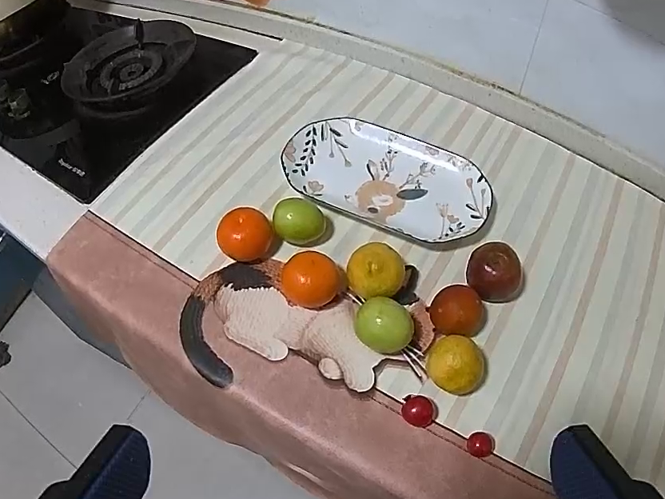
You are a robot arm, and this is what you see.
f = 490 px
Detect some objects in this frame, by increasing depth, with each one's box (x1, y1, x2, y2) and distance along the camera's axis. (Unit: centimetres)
1. small red fruit: [466, 431, 495, 458], 45.4 cm
2. yellow lemon: [425, 334, 485, 395], 46.3 cm
3. small red fruit: [400, 395, 436, 428], 46.7 cm
4. green apple: [355, 297, 415, 354], 48.1 cm
5. brown round fruit: [428, 284, 485, 337], 49.3 cm
6. yellow lemon: [346, 242, 405, 300], 51.0 cm
7. orange fruit: [281, 250, 341, 309], 51.4 cm
8. brown round fruit: [466, 242, 523, 301], 51.5 cm
9. orange fruit: [216, 207, 274, 262], 53.8 cm
10. green apple: [273, 198, 326, 246], 54.8 cm
11. white patterned plate: [281, 118, 493, 244], 63.3 cm

